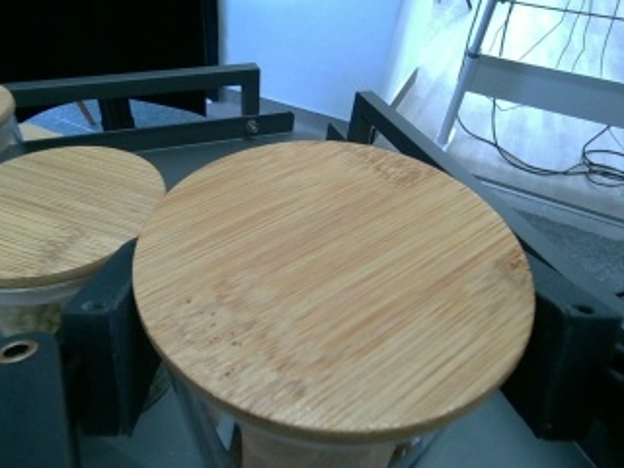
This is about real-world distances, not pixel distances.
Say how far the spot at x=285, y=100 is from the spot at x=275, y=51. Don't use digits. -> twenty-one centimetres
Is the spot at x=375, y=117 set back farther from the camera than the spot at x=80, y=205? Write 1 for yes and 0 for no. -> 1
please estimate depth for the spot at x=285, y=100
Don't use digits. -> one hundred eighty centimetres
